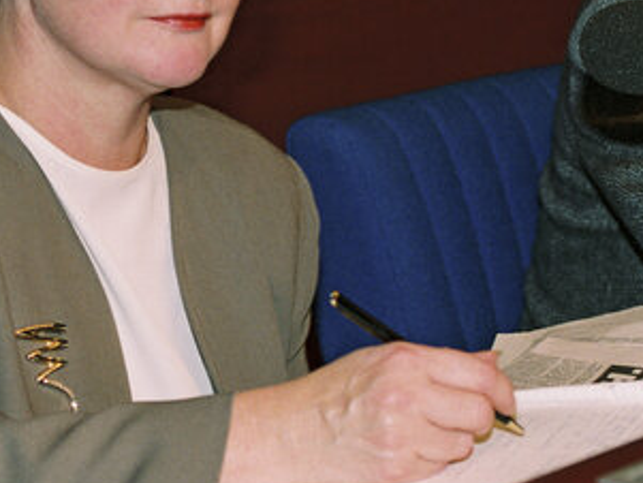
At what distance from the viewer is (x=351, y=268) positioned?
240 cm

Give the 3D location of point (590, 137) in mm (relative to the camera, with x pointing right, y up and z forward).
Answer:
(302, 117, 2320)

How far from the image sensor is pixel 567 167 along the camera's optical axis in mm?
2454

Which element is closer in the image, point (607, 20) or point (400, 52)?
point (607, 20)

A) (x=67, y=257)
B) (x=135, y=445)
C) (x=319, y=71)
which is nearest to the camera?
(x=135, y=445)

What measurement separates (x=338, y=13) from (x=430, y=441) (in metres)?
1.76

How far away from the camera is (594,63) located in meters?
1.66

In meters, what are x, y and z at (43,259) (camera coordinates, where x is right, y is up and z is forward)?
(-0.24, -0.02, 1.74)

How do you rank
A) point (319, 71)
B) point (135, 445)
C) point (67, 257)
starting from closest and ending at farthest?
point (135, 445), point (67, 257), point (319, 71)

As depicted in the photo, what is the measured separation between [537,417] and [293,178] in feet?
1.90

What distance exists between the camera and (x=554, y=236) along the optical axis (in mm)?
2520

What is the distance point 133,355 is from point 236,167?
0.88ft

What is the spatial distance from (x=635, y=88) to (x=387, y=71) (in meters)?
1.62

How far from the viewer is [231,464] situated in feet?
4.74

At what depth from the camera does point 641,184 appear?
226 centimetres

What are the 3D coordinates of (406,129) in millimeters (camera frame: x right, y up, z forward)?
(101, 134, 2432)

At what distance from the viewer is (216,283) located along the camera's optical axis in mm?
1914

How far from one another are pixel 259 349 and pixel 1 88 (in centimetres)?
35

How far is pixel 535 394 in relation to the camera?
5.17 ft

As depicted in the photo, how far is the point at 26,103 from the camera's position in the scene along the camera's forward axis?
1.81 m

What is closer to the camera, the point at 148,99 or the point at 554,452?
the point at 554,452

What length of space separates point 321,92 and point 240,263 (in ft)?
4.00

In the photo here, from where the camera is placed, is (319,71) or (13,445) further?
(319,71)
